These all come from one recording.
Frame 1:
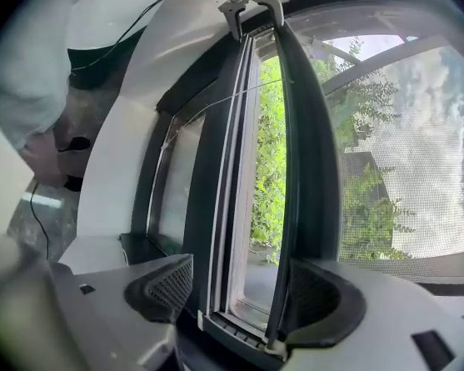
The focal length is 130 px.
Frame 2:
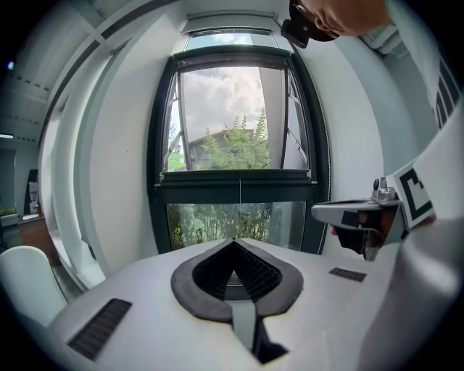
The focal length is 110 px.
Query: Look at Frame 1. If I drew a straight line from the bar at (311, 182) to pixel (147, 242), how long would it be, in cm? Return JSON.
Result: {"answer_cm": 65.6}
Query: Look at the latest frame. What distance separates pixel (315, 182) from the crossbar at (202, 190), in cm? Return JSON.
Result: {"answer_cm": 49.5}
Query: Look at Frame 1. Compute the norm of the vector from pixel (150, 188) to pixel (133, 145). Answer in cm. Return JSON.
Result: {"answer_cm": 25.2}
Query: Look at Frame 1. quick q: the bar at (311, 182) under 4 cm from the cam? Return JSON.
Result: {"answer": false}
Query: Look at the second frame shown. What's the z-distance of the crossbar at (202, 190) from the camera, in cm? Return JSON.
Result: {"answer_cm": 44.1}
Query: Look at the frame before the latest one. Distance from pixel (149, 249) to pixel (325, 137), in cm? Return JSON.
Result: {"answer_cm": 52.7}
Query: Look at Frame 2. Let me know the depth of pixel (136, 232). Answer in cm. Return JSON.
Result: {"answer_cm": 30.5}
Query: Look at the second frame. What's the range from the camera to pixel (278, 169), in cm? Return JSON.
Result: {"answer_cm": 43.7}
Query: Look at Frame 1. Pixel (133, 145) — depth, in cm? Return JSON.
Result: {"answer_cm": 58.2}
